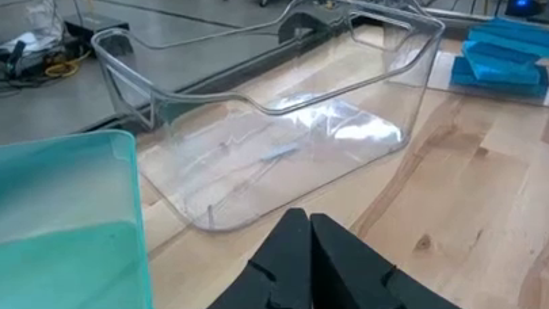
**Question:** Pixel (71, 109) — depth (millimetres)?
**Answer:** Pixel (71, 109) sits about 2150 millimeters away.

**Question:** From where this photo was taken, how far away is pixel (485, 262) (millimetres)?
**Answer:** It's 292 millimeters away.

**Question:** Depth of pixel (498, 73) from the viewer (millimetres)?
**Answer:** Roughly 494 millimeters.

